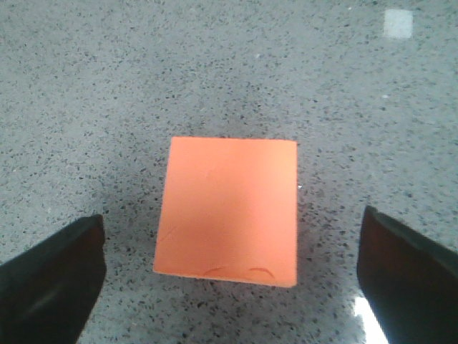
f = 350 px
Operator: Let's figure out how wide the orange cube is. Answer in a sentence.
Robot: For the orange cube, the width is 2.3 inches.
